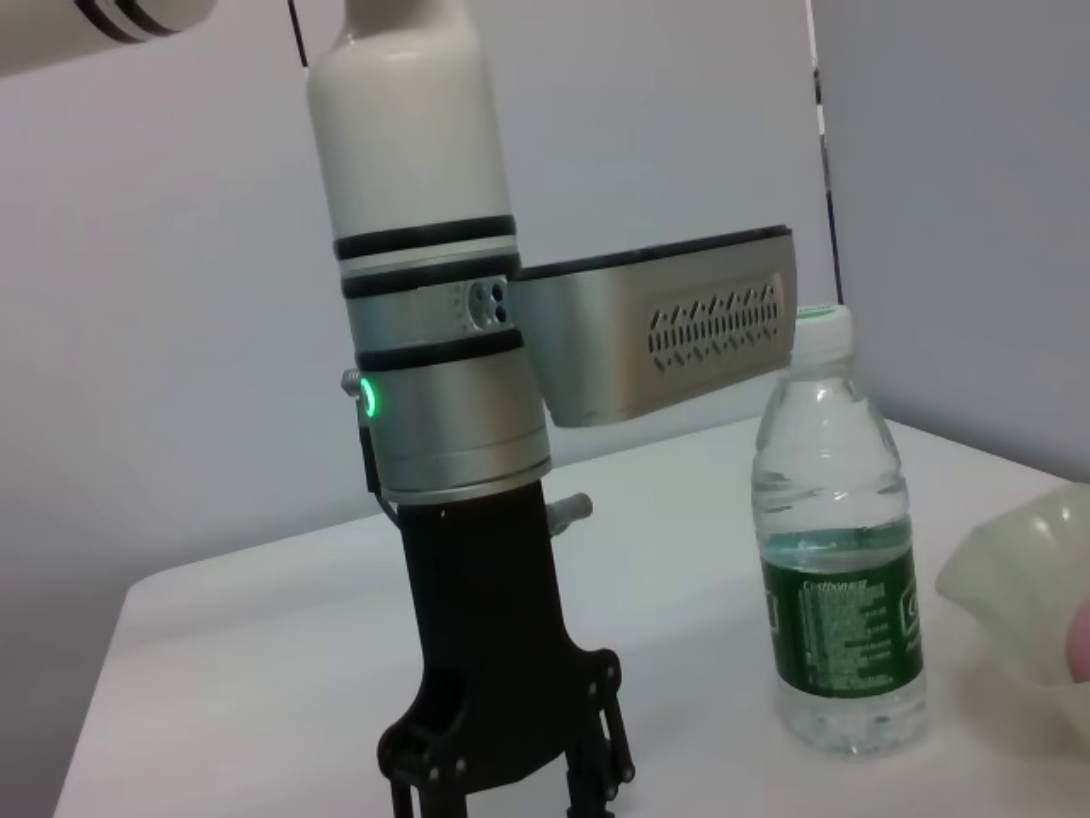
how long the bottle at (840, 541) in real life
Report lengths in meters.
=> 0.176
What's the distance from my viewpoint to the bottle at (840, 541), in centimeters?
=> 38.9
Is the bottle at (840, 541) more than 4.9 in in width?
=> Nope.
